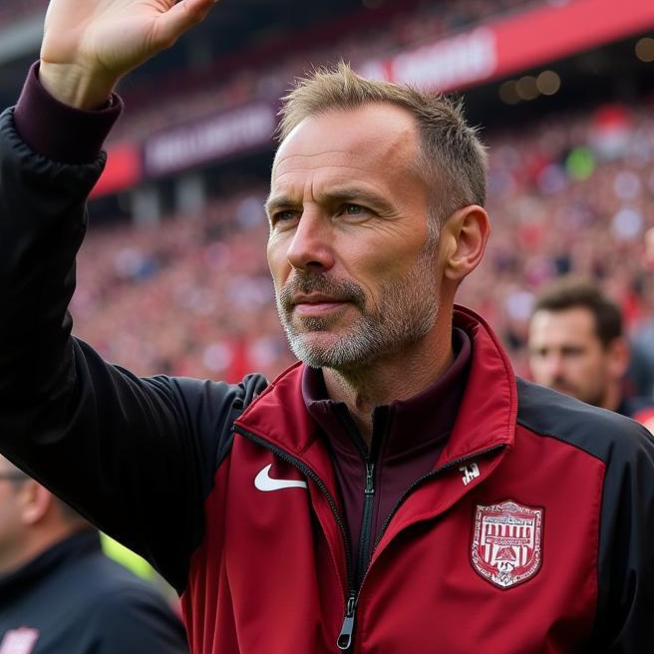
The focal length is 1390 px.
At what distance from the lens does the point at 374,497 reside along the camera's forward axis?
73.1 inches

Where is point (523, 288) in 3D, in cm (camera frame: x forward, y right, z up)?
(1370, 195, 38)

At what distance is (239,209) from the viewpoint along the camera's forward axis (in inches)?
1018

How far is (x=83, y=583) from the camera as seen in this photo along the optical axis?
2858 millimetres

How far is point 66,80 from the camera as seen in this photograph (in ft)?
5.51

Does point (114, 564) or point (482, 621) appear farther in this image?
point (114, 564)

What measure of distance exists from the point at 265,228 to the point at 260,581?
20.5 metres

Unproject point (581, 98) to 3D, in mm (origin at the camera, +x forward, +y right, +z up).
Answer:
(23419, 4304, 3866)

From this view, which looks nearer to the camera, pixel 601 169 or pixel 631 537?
pixel 631 537

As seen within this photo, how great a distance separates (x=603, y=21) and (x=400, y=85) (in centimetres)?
1867

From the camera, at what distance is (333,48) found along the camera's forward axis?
27393 millimetres

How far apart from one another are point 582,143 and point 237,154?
9.53 metres

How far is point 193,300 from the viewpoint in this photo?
72.7ft

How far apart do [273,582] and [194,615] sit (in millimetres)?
211

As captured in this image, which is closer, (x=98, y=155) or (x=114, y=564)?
(x=98, y=155)

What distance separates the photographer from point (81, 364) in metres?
1.81

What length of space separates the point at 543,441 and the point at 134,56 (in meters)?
0.73

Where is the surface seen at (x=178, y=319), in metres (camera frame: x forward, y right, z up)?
(21.26, -2.26, 0.11)

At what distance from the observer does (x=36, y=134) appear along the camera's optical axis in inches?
65.1

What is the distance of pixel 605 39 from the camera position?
19772mm

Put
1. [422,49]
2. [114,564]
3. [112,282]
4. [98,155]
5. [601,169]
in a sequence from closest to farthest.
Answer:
[98,155] → [114,564] → [601,169] → [422,49] → [112,282]

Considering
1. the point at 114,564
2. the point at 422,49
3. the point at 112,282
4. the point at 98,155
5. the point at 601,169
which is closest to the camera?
the point at 98,155

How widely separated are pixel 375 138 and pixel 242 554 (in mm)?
598
